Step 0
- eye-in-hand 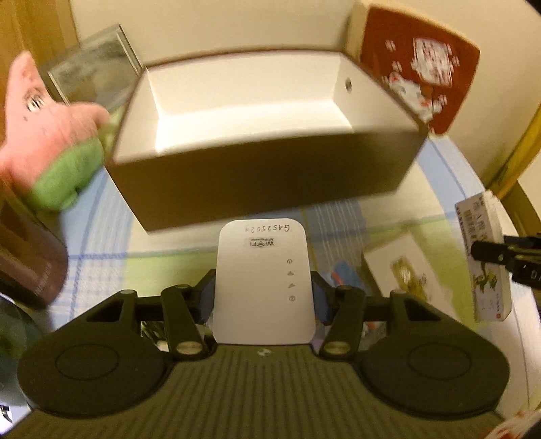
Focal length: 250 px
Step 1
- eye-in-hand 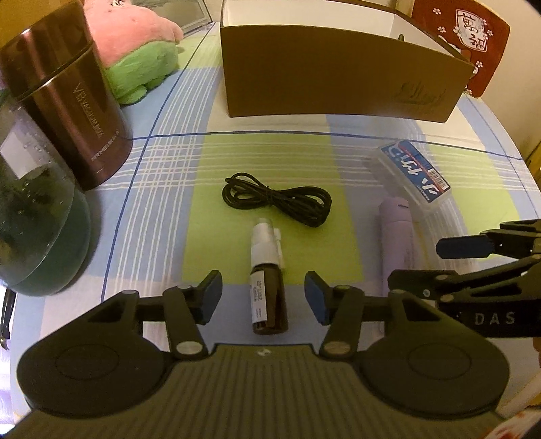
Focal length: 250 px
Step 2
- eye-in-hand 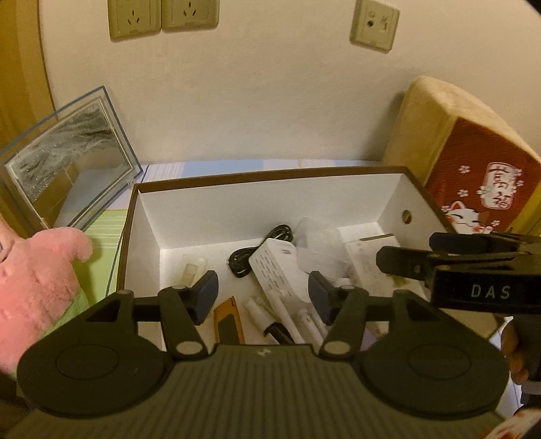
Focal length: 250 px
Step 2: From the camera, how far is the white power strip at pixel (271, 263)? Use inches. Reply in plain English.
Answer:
In camera coordinates, the white power strip at pixel (271, 263) has a depth of 10.3 in.
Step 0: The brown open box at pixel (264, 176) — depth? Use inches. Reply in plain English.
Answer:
Measured from the camera, the brown open box at pixel (264, 176) is 9.4 in away.
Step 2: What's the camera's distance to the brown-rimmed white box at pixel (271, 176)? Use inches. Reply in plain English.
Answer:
The camera sees the brown-rimmed white box at pixel (271, 176) at a depth of 10.4 in.
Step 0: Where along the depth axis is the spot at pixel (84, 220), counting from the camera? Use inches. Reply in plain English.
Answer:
The spot at pixel (84, 220) has a depth from the camera of 11.3 in.
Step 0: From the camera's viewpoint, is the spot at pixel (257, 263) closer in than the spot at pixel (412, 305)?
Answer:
no
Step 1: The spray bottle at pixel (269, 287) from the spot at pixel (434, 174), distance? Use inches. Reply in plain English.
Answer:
In the real scene, the spray bottle at pixel (269, 287) and the spot at pixel (434, 174) are separated by 8.0 in, point to point.
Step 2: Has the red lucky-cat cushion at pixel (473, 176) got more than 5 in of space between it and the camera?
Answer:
yes
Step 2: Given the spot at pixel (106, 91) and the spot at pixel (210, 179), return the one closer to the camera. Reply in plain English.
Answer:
Out of the spot at pixel (106, 91) and the spot at pixel (210, 179), closest to the camera is the spot at pixel (210, 179).
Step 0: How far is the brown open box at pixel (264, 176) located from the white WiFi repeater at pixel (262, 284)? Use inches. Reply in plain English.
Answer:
The estimated distance from the white WiFi repeater at pixel (262, 284) to the brown open box at pixel (264, 176) is 5.2 in.
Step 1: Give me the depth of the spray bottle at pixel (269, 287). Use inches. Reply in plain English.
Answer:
The camera sees the spray bottle at pixel (269, 287) at a depth of 5.9 in.
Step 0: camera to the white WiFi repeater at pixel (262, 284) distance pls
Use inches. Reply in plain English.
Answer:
Measured from the camera, the white WiFi repeater at pixel (262, 284) is 5.1 in away.
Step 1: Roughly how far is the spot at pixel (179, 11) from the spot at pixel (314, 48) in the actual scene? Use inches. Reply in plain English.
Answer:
The actual distance between the spot at pixel (179, 11) and the spot at pixel (314, 48) is close to 16.0 in.
